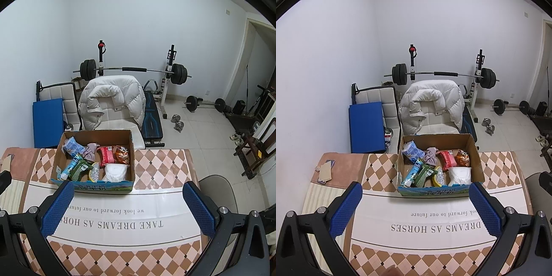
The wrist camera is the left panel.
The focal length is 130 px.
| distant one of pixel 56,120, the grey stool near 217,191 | pixel 56,120 |
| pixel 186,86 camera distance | 233.3cm |
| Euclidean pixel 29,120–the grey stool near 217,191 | 150.0cm |
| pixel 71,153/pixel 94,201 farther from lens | pixel 71,153 |
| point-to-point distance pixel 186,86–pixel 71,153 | 242.5cm |
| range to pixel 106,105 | 120.7cm |
